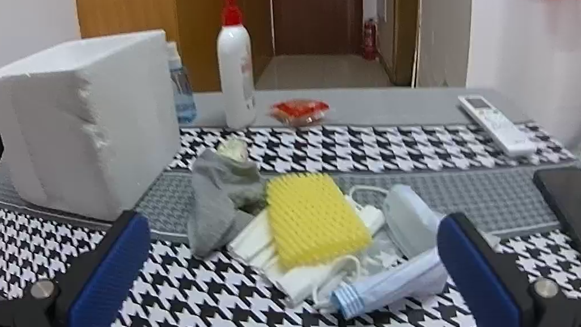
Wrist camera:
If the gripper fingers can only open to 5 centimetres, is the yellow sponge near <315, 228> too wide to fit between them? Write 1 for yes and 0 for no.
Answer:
1
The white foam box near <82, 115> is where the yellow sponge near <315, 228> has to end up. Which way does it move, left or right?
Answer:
Left
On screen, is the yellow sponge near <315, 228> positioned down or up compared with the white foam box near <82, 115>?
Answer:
Down
